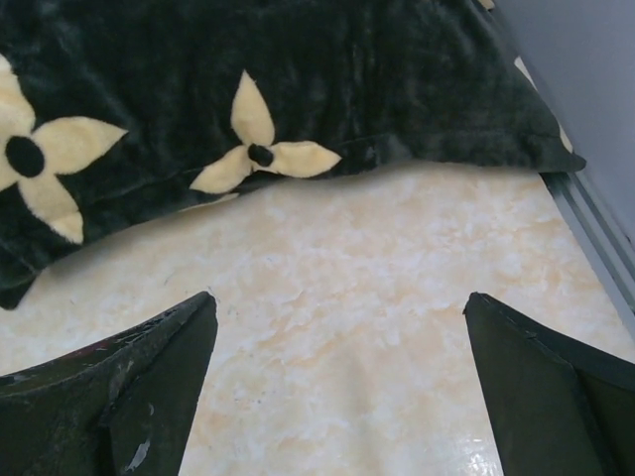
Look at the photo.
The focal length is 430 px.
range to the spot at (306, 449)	36.1 centimetres
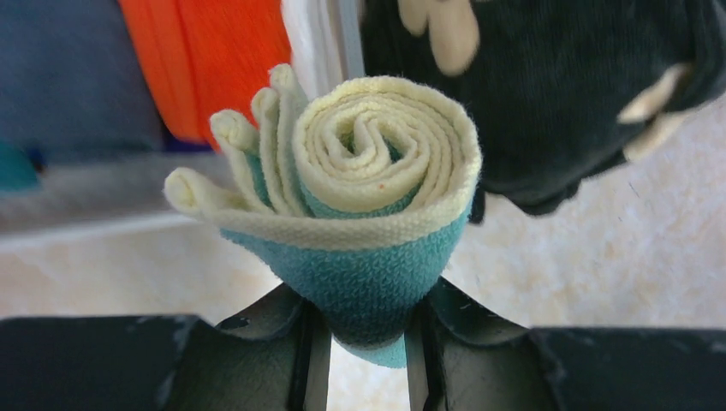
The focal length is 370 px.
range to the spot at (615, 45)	20.0 centimetres
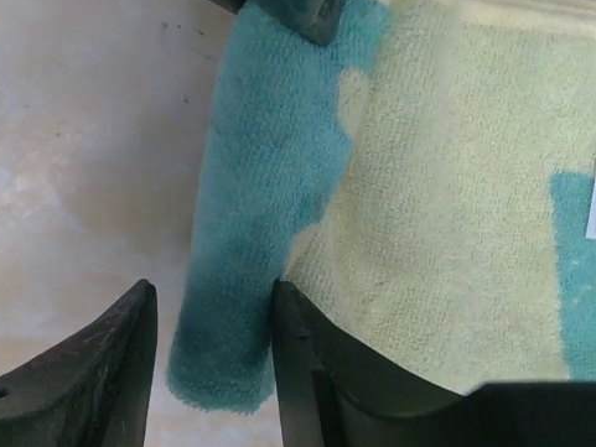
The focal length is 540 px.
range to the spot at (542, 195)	18.8 centimetres
